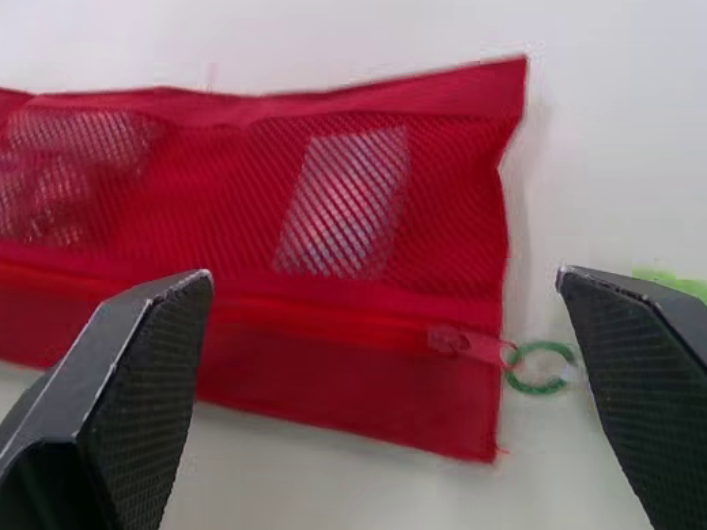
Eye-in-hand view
Which is further into the scene, the surface at (377, 457) or the surface at (99, 469)? Answer in a sentence.
=> Comparing how far the surface at (377, 457) and the surface at (99, 469) are from the camera, the farther is the surface at (377, 457).
Guess how far the surface at (622, 284) is from the lens. Roughly is fine. Answer in a sentence.
=> The photo places the surface at (622, 284) at a depth of 9 cm.
Along the viewing direction, how far away is the surface at (158, 326)? Roughly is fine. Answer in a sentence.
=> The camera is separated from the surface at (158, 326) by 7 cm.
Can you tell how far the surface at (125, 489) is from the camera? Roughly is fine. Answer in a sentence.
=> The estimated depth of the surface at (125, 489) from the camera is 6 cm.
Is the surface at (76, 345) more than 4 cm from where the picture was taken?
=> yes
What's the depth to the surface at (163, 408)? Roughly is fine. Answer in a sentence.
=> Looking through the camera, the surface at (163, 408) is about 7 cm away.
I need the actual distance from the surface at (99, 469) to the surface at (377, 457), not the on-screen one. Roughly is fine. Answer in a sentence.
=> The 3D distance between the surface at (99, 469) and the surface at (377, 457) comes to 12 cm.
